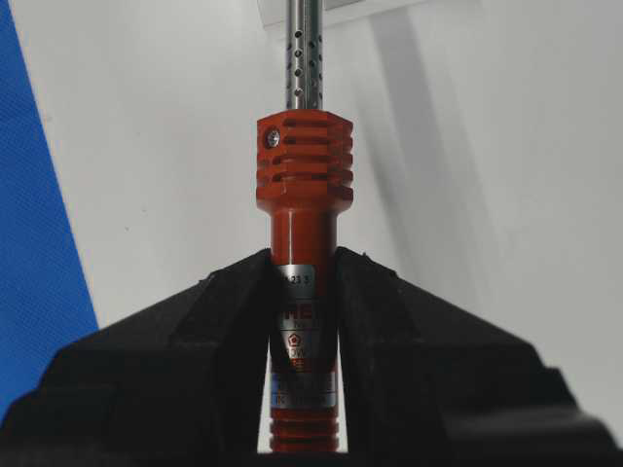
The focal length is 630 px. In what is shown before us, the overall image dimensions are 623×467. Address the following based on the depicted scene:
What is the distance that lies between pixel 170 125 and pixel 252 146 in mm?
29

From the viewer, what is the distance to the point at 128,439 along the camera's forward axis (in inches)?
2.74

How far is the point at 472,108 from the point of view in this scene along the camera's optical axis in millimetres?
208

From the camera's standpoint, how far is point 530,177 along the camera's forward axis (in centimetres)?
20.8

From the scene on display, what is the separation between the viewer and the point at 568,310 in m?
0.209

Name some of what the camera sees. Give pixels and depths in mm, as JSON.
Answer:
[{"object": "soldering iron", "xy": [303, 196], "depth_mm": 149}]

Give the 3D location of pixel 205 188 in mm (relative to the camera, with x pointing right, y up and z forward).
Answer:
(-35, 19, 216)

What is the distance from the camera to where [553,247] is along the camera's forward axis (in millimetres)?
208

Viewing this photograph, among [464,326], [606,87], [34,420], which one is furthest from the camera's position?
[606,87]

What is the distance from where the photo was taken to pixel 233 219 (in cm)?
21.5

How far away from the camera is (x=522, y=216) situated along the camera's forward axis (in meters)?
0.208

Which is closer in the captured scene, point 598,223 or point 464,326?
point 464,326

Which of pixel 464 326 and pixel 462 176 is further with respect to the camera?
pixel 462 176

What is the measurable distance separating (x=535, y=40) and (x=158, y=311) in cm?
16.2

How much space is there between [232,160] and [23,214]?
0.268 ft

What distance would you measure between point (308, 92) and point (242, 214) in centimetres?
6.8

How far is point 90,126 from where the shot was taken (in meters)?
0.218

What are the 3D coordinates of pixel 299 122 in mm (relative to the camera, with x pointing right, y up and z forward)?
(-2, 29, 152)
